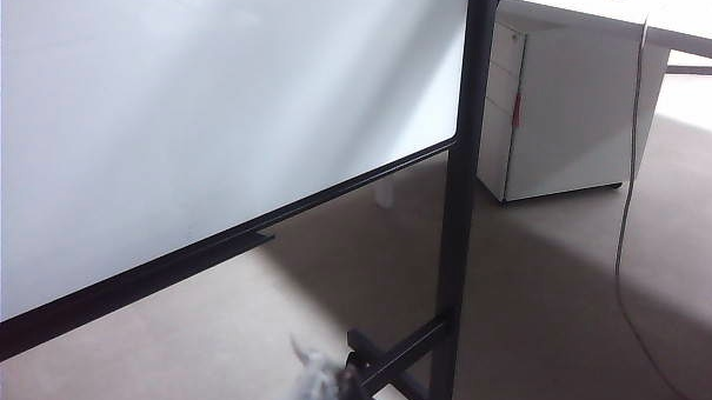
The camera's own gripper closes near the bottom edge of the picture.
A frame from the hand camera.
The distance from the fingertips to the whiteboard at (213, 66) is 39.8 centimetres.
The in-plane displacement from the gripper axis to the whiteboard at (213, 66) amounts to 13.9 centimetres to the left and 5.9 centimetres down.
